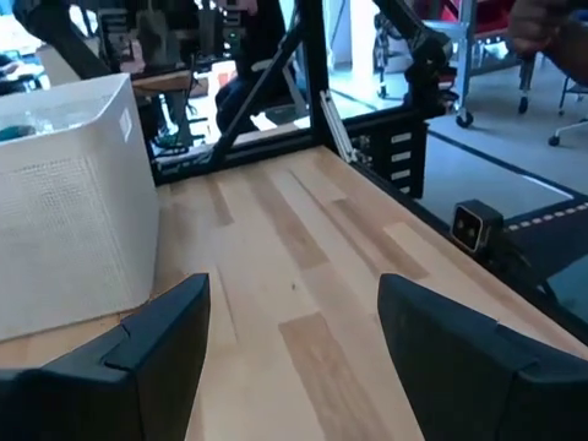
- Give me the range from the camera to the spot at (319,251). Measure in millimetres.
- Approx. 503 millimetres.
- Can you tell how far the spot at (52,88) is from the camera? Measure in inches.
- Approx. 21.4 inches.
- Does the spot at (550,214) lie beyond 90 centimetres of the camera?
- Yes.
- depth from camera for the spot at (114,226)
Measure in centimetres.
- Approx. 37.9 centimetres.
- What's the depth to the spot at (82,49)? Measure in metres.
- Approx. 0.661 metres.
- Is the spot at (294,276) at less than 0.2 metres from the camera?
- No.
